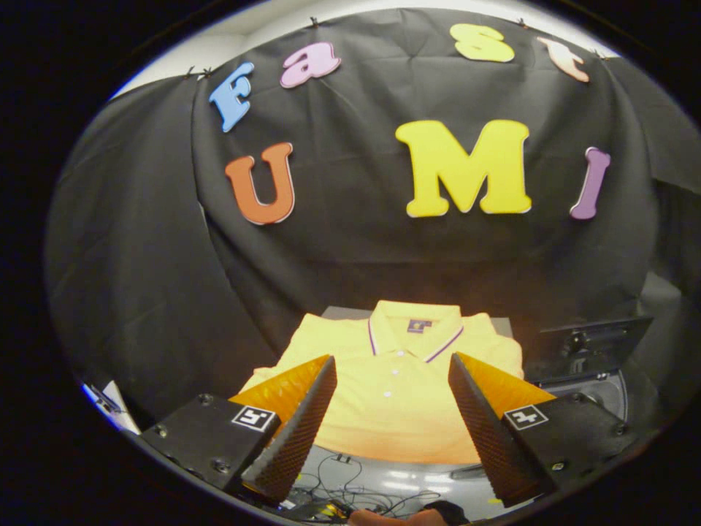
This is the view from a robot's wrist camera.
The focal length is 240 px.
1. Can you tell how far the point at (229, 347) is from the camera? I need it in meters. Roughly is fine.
0.94
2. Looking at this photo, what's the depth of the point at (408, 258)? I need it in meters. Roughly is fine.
0.79
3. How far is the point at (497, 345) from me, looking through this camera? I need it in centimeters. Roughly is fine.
28
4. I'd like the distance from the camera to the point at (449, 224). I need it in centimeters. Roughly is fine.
68
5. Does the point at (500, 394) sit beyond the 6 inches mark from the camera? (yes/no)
No
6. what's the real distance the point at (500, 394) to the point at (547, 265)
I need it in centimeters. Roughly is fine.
84
